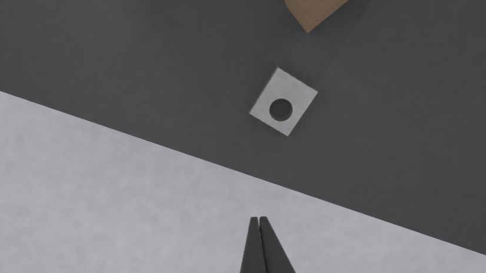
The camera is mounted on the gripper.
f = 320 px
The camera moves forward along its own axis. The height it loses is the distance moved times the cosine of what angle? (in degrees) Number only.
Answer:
18
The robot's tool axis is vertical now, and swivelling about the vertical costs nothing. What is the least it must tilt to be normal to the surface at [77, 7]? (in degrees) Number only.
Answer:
0
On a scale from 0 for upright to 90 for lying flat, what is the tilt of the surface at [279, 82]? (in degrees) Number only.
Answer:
90
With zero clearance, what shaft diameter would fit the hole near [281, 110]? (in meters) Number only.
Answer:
0.028
